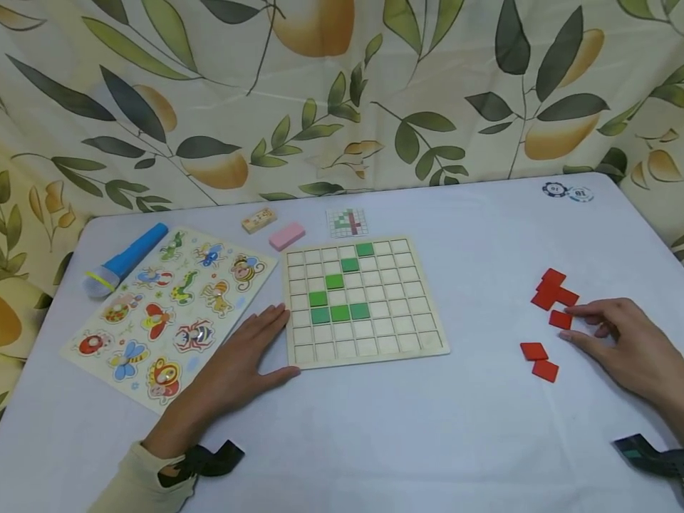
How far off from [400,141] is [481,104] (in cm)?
12.3

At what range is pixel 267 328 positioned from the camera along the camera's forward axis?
0.472m

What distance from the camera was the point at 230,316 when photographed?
512 mm

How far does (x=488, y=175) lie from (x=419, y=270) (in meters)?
0.259

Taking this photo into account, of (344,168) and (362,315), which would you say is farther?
(344,168)

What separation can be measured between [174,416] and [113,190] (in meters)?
0.454

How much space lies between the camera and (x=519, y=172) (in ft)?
2.159

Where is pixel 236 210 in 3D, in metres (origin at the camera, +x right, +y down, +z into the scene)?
(-0.204, -0.099, 0.644)

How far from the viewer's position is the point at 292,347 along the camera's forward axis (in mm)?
485

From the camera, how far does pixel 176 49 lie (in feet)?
1.251

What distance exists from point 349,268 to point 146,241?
14.61 inches

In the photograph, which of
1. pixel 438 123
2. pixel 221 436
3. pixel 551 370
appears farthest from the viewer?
pixel 438 123

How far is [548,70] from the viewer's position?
482 millimetres

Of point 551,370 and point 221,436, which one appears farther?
point 551,370

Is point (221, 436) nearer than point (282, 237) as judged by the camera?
Yes

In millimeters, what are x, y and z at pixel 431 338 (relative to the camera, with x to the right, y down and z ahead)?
(123, 127, 490)

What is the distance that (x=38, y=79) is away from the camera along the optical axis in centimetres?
39.6

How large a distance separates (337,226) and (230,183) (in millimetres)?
211

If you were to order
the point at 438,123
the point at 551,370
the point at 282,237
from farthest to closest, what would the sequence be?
the point at 282,237 > the point at 438,123 > the point at 551,370

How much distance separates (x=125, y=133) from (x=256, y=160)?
19.6 cm

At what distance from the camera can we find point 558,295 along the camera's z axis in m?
0.526

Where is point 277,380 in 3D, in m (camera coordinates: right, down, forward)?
(-0.087, 0.183, 0.447)

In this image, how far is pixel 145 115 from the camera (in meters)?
0.458
